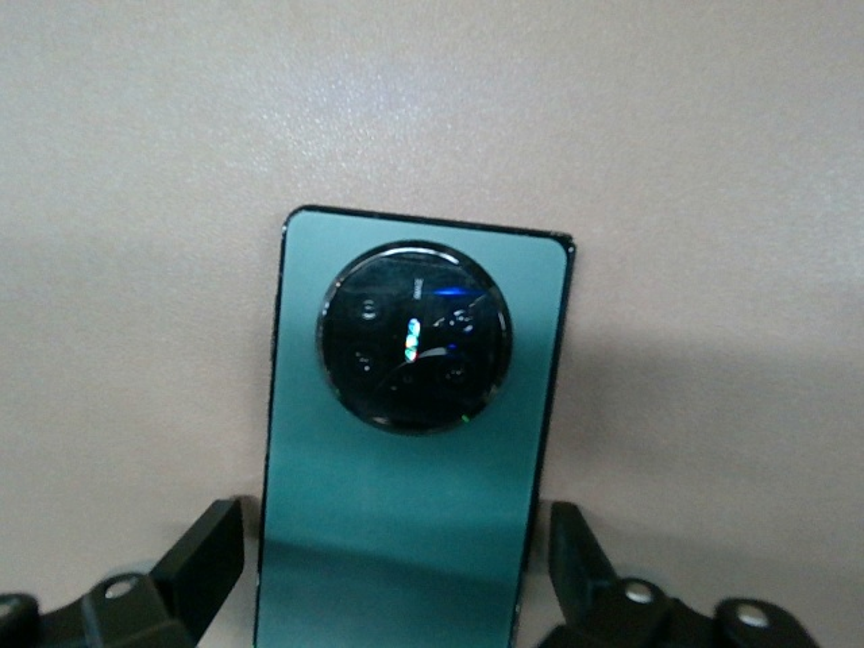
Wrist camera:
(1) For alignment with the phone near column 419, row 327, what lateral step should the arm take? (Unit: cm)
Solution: Compared with the fingertips, the phone sits off to the side by 0.7cm to the right.
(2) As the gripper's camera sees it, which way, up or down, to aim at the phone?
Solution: To point right at the phone, the image-frame shift for the gripper is up.
